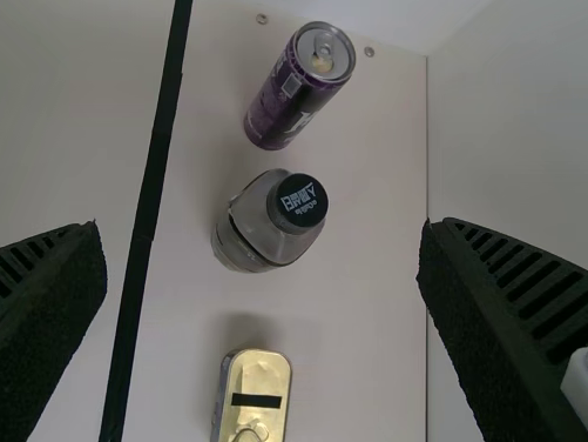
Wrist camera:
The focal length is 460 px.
(1) Estimate the camera's range to the spot at [509, 78]. I need it in inches. Round it.
Solution: 18 inches
(2) Which of the spot at [163, 127] or the spot at [581, 265] is the shorter distance from the camera?
Solution: the spot at [581, 265]
(3) Work out how far the spot at [163, 127] is from the spot at [195, 359]. I need it in inches. Round it.
Solution: 9 inches
